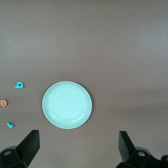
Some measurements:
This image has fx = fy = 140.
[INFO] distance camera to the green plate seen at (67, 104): 567 millimetres
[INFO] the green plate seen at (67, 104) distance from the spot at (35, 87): 149 millimetres
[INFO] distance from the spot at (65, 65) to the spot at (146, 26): 345 millimetres
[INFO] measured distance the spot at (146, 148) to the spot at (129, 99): 242 millimetres
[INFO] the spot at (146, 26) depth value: 506 millimetres
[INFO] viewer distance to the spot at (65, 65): 546 millimetres
